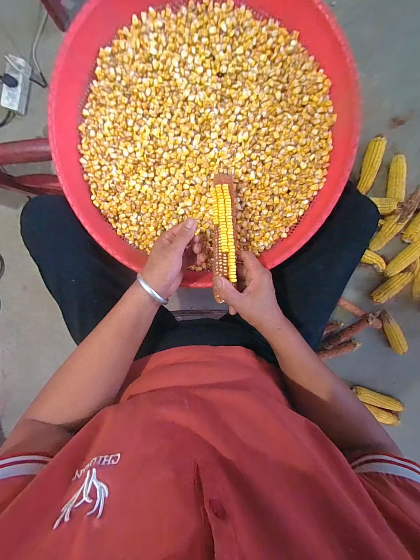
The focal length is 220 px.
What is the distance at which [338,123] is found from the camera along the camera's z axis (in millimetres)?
352

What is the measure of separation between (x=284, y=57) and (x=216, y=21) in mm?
121

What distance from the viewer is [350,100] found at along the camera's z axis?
0.329 m

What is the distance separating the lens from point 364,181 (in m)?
0.737

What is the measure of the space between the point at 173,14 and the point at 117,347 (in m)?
0.527

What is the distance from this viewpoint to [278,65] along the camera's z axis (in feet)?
1.171

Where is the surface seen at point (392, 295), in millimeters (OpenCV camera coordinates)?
(647, 55, 788)

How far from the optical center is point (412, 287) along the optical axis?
815 mm

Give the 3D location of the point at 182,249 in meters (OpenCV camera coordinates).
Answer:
(-0.040, -0.045, 0.325)

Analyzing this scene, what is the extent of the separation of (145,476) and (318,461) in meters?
0.150

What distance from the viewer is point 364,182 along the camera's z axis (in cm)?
73.8

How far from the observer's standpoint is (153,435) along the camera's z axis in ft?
0.677

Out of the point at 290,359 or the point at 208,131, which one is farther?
the point at 208,131

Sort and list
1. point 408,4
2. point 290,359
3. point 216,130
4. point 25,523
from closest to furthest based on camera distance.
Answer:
point 25,523 < point 290,359 < point 216,130 < point 408,4

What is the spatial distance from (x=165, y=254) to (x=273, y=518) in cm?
28.1

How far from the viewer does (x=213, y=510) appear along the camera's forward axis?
146 millimetres

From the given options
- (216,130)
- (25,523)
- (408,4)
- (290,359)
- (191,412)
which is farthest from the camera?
(408,4)

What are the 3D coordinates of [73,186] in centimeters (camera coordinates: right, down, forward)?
(-22.7, -15.6, 36.9)

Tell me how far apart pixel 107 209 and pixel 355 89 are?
42.7 cm

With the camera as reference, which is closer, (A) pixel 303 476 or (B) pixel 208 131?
(A) pixel 303 476

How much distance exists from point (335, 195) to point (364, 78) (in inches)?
27.57

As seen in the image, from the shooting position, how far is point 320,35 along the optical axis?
0.336 meters

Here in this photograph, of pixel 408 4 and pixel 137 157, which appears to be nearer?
pixel 137 157
